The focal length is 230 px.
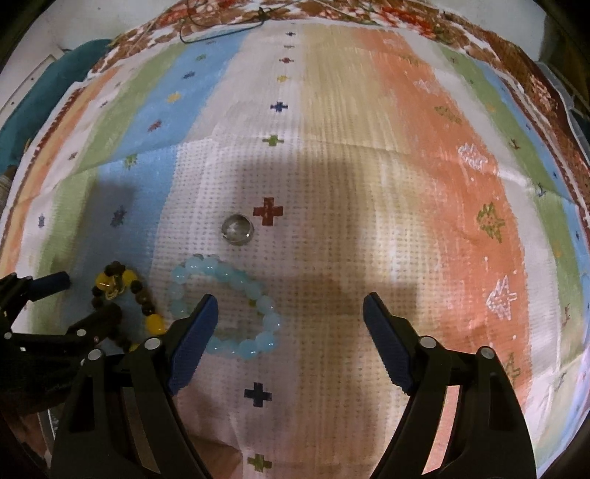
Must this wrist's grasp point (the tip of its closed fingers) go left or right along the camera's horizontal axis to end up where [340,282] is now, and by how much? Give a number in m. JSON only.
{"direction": "right", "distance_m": 0.026}

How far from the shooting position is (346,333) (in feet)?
0.39

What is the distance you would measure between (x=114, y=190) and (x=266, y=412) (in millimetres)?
226

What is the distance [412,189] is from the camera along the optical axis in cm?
15.0

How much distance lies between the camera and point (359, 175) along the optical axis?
0.15 meters

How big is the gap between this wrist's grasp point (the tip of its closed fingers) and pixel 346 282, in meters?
0.03

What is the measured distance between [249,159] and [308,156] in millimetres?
45

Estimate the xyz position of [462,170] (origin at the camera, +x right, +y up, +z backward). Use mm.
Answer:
(153, 65, -158)

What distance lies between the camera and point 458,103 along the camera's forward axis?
0.662 ft

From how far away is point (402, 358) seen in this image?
68mm

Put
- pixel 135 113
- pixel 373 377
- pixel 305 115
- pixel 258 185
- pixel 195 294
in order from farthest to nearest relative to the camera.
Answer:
1. pixel 135 113
2. pixel 305 115
3. pixel 258 185
4. pixel 195 294
5. pixel 373 377

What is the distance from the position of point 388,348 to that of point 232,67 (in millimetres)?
333

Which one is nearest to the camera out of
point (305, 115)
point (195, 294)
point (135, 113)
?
point (195, 294)

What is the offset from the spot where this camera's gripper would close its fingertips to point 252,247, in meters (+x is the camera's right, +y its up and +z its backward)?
(-0.027, 0.033, -0.010)

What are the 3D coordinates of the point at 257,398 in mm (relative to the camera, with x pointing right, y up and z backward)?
(-21, -91, -107)

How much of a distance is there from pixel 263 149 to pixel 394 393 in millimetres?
192

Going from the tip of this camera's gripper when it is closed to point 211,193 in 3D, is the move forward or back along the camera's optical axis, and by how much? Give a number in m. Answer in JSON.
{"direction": "forward", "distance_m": 0.025}

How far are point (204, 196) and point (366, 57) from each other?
29.5cm

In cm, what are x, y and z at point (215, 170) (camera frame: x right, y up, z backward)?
(-6.0, 5.4, -16.1)

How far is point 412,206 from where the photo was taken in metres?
0.14

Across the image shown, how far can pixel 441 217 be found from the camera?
0.467 feet

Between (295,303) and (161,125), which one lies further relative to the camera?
(161,125)

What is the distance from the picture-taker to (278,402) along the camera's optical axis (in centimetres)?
10.6

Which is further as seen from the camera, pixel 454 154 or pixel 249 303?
pixel 454 154

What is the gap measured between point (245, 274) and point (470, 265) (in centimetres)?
15.9

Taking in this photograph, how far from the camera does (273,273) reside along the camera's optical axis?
0.436ft

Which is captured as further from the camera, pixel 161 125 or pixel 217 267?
pixel 161 125
